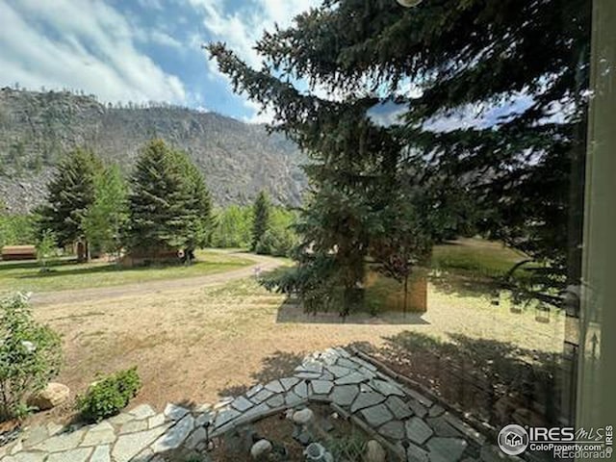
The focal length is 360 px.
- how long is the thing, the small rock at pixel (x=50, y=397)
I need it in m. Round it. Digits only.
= 0.5
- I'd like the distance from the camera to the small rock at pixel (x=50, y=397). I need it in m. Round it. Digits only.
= 4.5
